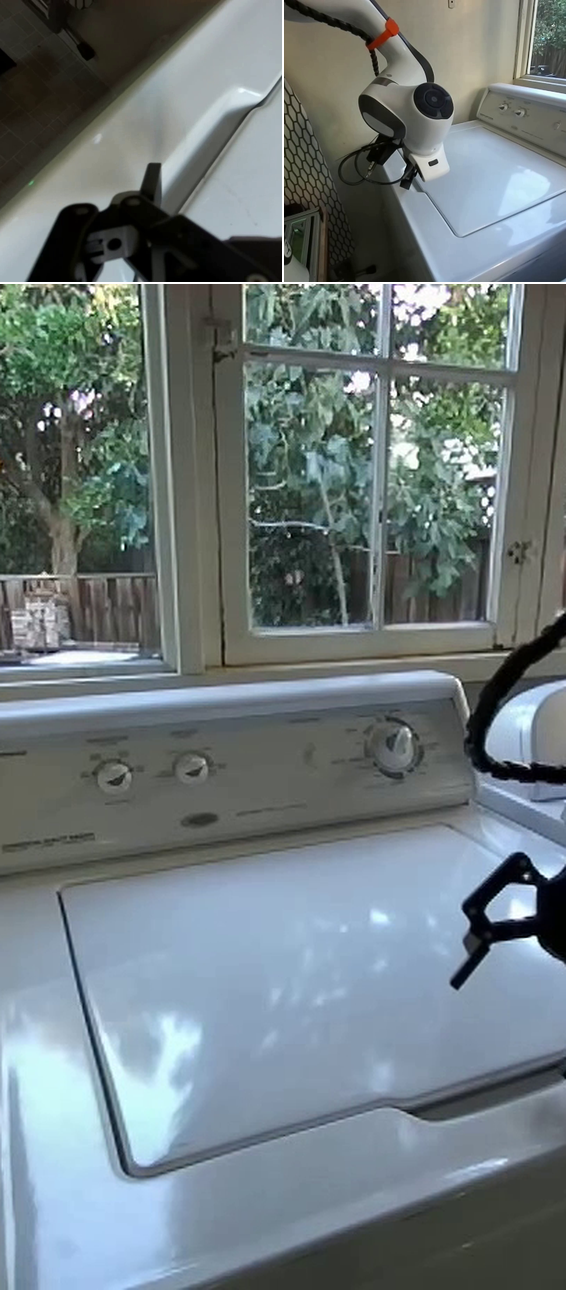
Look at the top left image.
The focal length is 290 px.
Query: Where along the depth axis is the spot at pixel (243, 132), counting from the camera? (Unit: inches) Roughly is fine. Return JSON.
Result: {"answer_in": 8}
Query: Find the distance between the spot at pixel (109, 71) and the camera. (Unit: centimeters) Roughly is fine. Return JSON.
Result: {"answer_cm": 103}
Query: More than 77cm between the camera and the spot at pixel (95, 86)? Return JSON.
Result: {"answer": true}
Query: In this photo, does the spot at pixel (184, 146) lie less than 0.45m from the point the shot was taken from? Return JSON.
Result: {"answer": true}
